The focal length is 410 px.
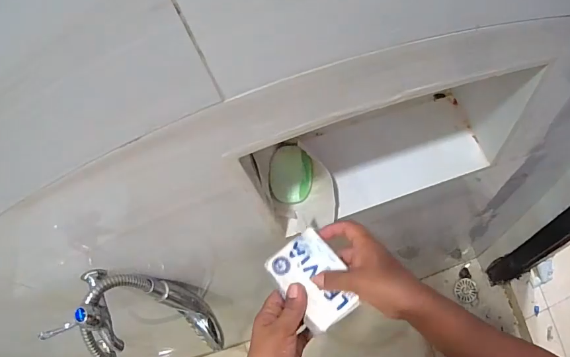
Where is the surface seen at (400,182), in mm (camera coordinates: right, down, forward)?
(156, 3, 540)

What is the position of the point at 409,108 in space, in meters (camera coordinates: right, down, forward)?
(0.180, -0.107, 0.572)

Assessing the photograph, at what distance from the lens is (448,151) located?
547 millimetres

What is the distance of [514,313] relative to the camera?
1223mm

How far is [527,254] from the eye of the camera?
1.017 metres

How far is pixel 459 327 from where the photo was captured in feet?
1.137

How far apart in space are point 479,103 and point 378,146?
0.550 feet

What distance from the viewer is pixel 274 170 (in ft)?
1.800

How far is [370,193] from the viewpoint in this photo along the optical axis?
1.773 feet

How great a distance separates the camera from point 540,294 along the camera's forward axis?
117.6cm

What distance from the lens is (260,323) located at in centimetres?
40.3

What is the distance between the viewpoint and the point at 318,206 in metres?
0.557

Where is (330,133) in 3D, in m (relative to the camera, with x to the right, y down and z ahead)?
(0.065, -0.065, 0.583)
